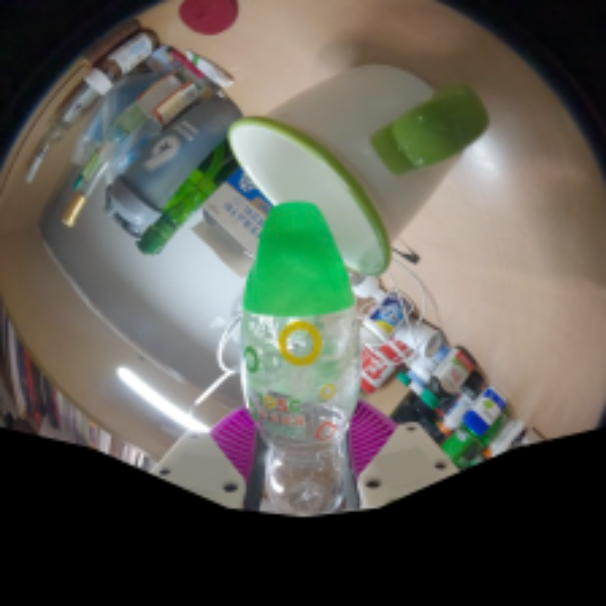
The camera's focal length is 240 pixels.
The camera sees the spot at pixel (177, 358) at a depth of 56.9 centimeters.
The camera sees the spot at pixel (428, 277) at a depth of 26.5 centimeters.
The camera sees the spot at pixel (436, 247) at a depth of 20.3 centimeters.
